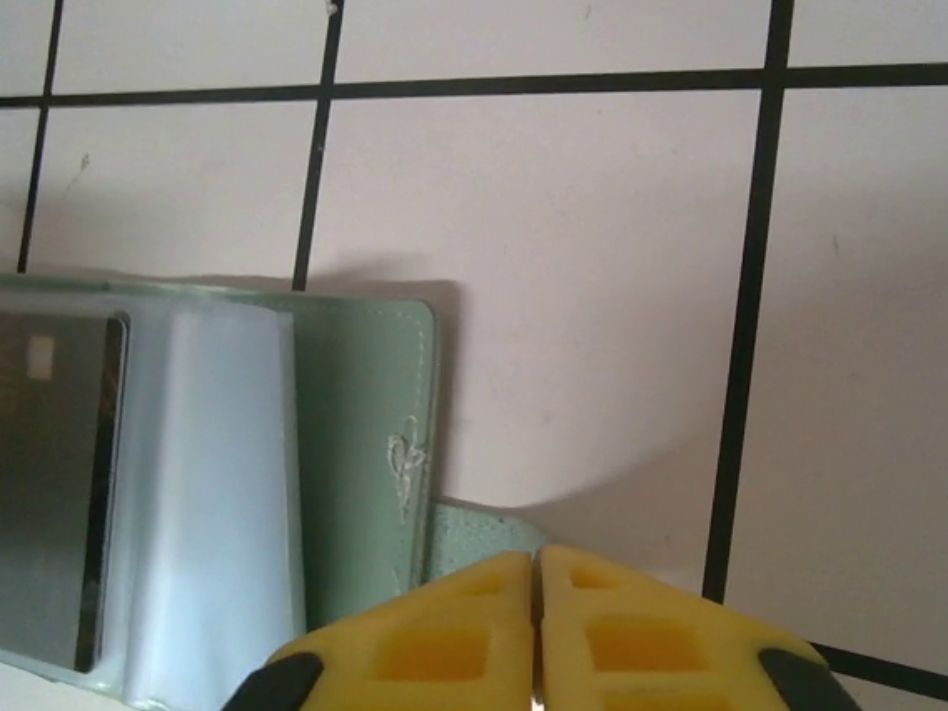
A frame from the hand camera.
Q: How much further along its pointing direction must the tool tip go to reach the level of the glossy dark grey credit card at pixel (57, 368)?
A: Approximately 7.7 centimeters
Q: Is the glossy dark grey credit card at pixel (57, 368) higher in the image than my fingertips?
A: Yes
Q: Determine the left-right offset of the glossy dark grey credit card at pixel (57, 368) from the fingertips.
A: 12.0 centimeters left
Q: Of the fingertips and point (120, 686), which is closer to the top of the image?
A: The fingertips
